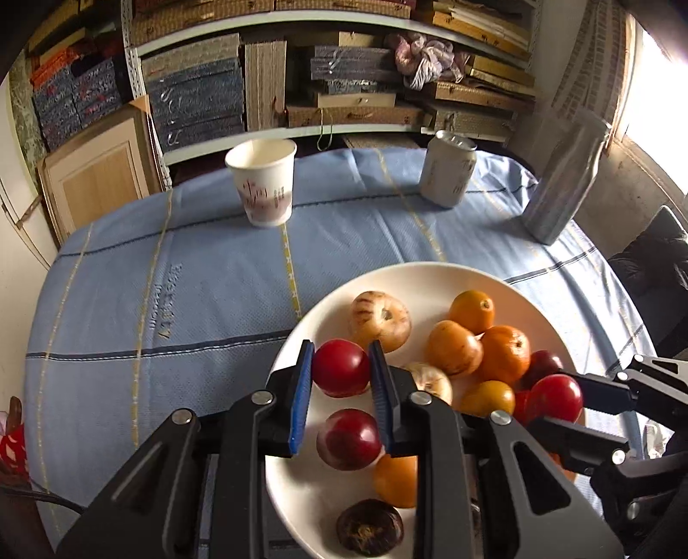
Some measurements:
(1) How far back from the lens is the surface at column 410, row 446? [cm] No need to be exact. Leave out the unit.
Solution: 6
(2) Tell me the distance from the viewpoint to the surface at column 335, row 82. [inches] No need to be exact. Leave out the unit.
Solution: 33
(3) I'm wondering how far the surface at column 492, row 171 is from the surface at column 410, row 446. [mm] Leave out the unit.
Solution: 491
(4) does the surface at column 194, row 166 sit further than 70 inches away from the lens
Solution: no
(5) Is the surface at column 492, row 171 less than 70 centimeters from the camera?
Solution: yes
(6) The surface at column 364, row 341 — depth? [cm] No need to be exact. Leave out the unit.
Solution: 17
